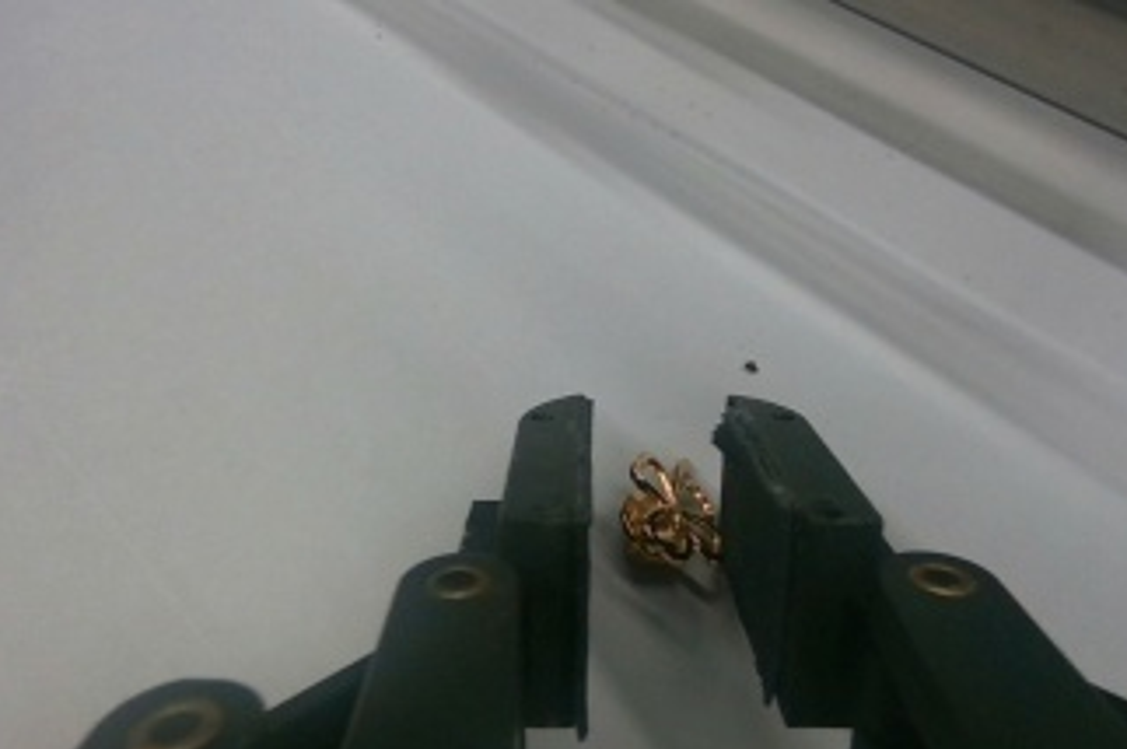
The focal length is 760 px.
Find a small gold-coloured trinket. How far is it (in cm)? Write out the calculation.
Position in the image: (670, 530)
Opposite edges: (670, 477), (670, 565)
Size in the image = 565 - 477 = 88 px
True size ≈ 1.3 cm
Depth = focal length · true size / size in the image = 760 · 1.3 / 88 = 11.2 cm
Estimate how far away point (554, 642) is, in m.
0.073
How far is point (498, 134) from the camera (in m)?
0.151
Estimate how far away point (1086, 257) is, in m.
0.133
